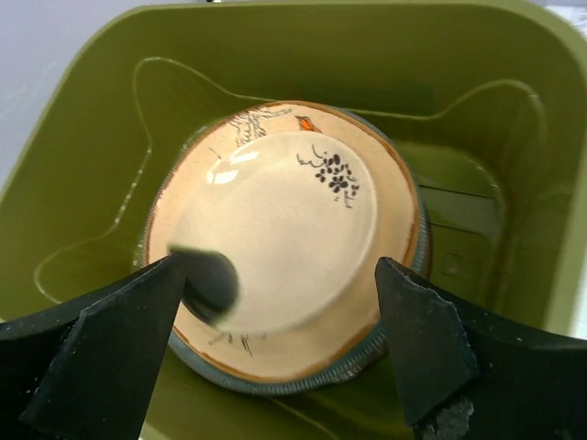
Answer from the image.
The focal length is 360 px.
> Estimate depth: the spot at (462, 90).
~248 mm
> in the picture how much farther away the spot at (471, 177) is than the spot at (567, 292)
~164 mm
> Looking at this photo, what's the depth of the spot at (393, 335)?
~125 mm
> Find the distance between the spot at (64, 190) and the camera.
~323 mm
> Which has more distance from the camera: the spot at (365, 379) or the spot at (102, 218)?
the spot at (102, 218)
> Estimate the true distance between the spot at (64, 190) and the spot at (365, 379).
~310 mm
